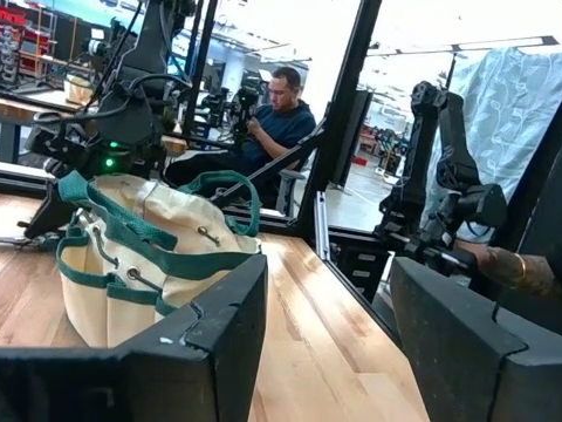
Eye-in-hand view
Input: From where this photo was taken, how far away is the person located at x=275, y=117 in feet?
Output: The camera is 7.0 feet from the person located at x=275, y=117.
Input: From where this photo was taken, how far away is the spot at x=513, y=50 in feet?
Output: The camera is 6.5 feet from the spot at x=513, y=50.
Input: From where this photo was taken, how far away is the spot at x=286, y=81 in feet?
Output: The camera is 6.9 feet from the spot at x=286, y=81.
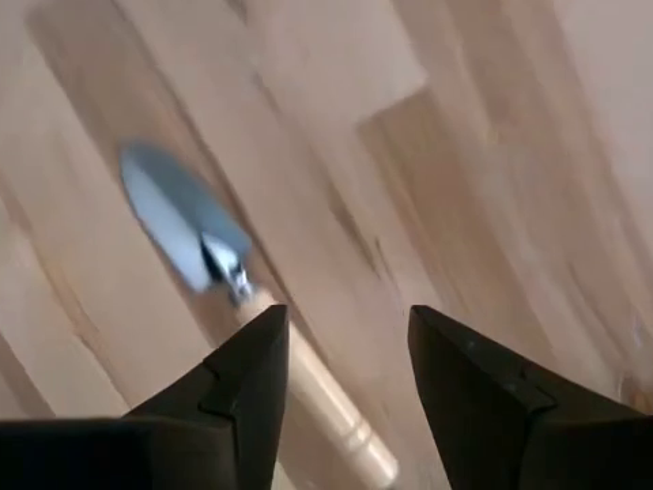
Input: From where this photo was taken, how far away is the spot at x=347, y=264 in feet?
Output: The camera is 0.6 feet from the spot at x=347, y=264.
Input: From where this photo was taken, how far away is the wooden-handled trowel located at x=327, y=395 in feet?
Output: The camera is 0.6 feet from the wooden-handled trowel located at x=327, y=395.
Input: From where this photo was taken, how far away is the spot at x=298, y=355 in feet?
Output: The camera is 0.6 feet from the spot at x=298, y=355.
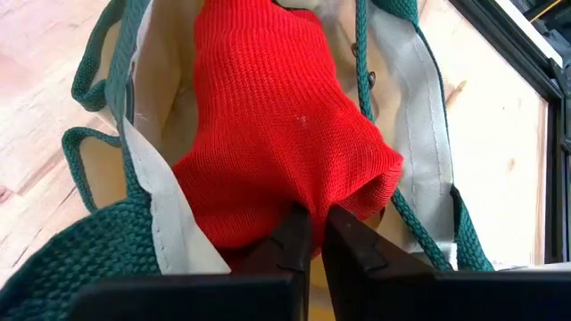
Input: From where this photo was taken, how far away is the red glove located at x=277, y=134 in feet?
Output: The camera is 0.3 feet from the red glove located at x=277, y=134.
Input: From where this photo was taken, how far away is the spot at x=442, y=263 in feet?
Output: The camera is 0.3 feet from the spot at x=442, y=263.
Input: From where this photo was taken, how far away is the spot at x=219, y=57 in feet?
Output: The camera is 0.4 feet from the spot at x=219, y=57.
